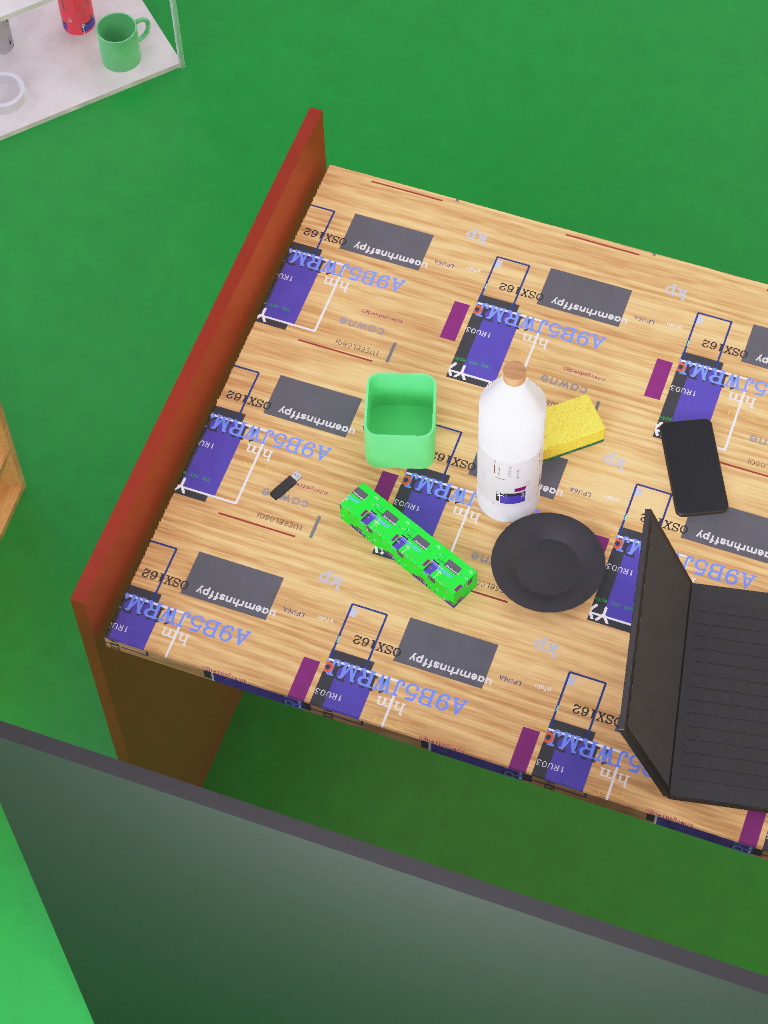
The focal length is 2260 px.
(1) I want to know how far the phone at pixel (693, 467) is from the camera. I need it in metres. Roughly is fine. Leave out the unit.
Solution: 3.2
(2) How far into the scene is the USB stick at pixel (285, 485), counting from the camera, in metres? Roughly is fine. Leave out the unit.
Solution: 3.2
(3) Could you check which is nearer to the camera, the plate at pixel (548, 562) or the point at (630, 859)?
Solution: plate at pixel (548, 562)
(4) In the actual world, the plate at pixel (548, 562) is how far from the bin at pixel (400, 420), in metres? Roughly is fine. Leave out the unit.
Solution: 0.3
